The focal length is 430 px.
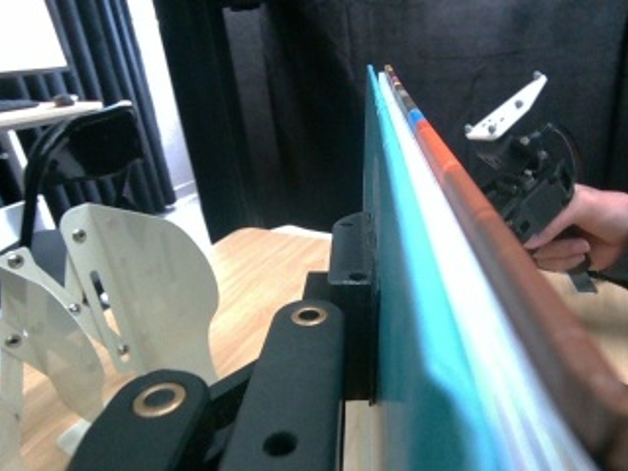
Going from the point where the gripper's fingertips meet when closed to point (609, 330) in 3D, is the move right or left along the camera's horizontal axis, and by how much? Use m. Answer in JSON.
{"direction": "right", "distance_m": 0.263}

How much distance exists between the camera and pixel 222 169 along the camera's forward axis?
1.599m

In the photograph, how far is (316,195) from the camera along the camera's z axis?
5.441 feet

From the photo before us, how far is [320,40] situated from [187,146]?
605mm

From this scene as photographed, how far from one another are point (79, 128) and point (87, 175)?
0.362 feet

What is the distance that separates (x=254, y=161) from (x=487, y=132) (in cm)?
138.2

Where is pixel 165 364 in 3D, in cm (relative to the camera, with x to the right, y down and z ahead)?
(-12.9, 11.3, 38.5)

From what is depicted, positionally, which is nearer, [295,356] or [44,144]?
[295,356]

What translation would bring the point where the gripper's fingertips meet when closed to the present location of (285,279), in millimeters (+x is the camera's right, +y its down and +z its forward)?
(-55, 49, 438)

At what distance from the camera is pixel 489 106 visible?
1144mm

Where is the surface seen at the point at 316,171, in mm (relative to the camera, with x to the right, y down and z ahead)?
(15, -240, 1615)

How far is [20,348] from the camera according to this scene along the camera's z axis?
1.098 ft

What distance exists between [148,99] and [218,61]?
113.5 cm

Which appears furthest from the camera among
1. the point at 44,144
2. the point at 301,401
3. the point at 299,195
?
the point at 299,195

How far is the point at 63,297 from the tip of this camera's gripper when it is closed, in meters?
0.322

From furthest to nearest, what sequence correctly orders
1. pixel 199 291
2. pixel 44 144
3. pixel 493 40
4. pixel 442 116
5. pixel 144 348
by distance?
pixel 442 116, pixel 493 40, pixel 44 144, pixel 144 348, pixel 199 291

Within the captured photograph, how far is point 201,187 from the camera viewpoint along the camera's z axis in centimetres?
165.3

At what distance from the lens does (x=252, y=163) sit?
1.659 meters

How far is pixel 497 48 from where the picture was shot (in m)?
1.078

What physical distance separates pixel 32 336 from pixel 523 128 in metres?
0.412

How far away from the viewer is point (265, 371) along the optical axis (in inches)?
2.65

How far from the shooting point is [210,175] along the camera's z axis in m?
1.620

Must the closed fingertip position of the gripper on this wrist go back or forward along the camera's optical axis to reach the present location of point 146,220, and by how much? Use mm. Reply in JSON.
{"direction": "forward", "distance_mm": 199}

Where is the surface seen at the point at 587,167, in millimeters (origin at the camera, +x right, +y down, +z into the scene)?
(716, -178, 1049)

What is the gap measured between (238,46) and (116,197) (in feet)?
2.170

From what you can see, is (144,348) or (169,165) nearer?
(144,348)
